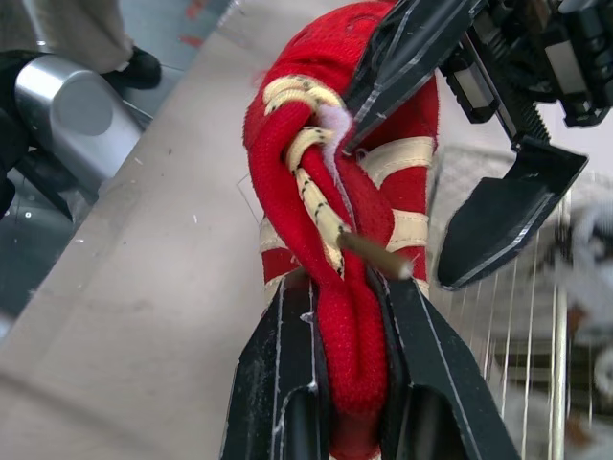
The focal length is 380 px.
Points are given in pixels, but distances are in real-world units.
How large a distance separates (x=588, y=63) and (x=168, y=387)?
0.247 metres

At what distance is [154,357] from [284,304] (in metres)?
0.186

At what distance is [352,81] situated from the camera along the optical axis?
10.5cm

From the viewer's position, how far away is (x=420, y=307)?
69 millimetres

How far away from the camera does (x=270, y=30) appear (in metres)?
0.324

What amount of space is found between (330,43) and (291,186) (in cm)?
6.3

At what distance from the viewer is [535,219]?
0.134 meters

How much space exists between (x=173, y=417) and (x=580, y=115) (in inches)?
9.65

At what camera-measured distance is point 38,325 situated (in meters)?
0.204

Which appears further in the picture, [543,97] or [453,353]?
[543,97]

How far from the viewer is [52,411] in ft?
0.645

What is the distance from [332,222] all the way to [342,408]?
0.033 m

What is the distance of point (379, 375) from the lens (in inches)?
2.48

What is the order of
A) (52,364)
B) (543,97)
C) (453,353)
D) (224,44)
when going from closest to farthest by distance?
(453,353), (543,97), (52,364), (224,44)

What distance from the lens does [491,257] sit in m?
0.133

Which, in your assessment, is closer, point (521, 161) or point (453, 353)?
point (453, 353)

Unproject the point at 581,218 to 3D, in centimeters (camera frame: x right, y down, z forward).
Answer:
(13.9, -0.7, 18.8)

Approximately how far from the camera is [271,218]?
7.7 centimetres

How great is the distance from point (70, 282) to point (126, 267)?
1.20 inches

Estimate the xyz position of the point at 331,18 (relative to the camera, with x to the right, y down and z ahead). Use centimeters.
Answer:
(0.9, -7.4, 13.0)

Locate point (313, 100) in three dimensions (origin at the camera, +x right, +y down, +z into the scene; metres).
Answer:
(0.002, -0.033, 0.093)

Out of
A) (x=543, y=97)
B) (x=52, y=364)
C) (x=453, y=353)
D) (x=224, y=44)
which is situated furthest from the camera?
(x=224, y=44)

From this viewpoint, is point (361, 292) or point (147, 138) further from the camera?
point (147, 138)
